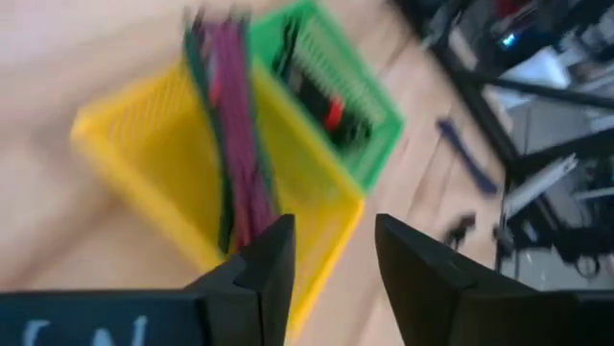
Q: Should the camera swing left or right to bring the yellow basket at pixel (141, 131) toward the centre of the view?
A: left
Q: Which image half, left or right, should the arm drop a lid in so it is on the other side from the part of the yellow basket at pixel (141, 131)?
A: right
